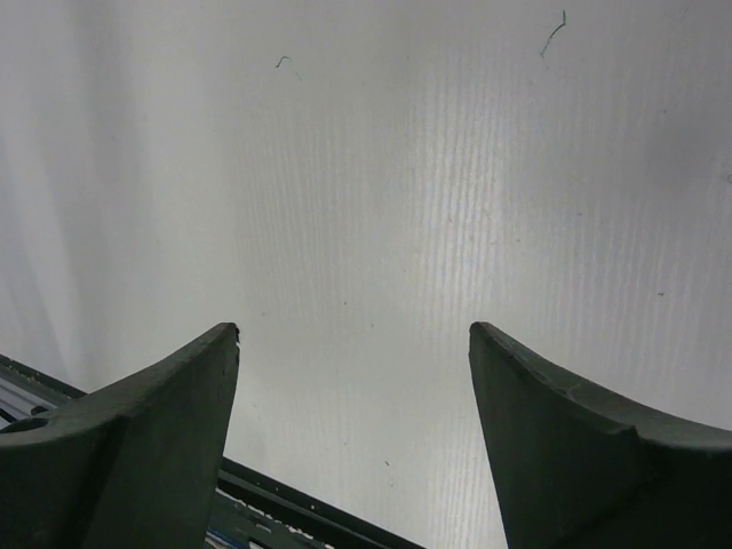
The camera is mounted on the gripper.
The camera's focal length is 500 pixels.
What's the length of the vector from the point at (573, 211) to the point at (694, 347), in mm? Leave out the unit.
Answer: 74
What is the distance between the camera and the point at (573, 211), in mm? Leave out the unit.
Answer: 209
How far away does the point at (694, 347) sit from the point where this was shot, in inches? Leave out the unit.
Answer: 8.0
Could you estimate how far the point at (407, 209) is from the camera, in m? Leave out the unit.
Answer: 0.249
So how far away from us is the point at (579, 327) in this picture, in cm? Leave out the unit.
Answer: 22.5
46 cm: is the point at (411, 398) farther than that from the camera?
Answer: Nope
